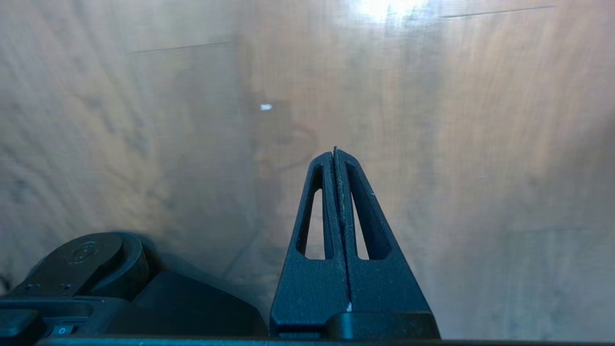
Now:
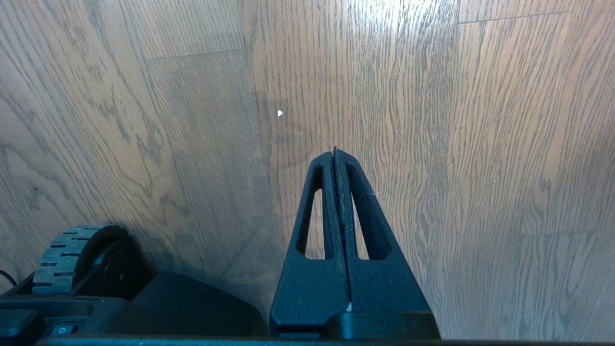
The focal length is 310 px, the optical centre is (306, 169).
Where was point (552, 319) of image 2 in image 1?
[541, 317]
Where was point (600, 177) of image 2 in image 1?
[588, 174]
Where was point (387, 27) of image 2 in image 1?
[372, 20]
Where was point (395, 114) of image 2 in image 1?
[382, 109]
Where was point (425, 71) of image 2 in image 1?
[411, 65]
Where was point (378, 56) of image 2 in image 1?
[363, 50]
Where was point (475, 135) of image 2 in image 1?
[463, 131]
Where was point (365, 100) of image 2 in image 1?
[352, 94]
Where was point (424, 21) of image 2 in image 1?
[410, 15]
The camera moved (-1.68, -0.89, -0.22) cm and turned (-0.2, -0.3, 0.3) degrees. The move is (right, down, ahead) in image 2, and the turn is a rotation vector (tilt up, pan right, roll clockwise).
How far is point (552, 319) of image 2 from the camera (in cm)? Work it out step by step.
In image 1: (541, 317)
Lens distortion: too large to triangulate
Depth by eye ≈ 54.3 cm
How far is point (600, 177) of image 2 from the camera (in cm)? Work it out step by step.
In image 1: (588, 174)
Lens distortion: too large to triangulate
Depth by eye ≈ 43.2 cm
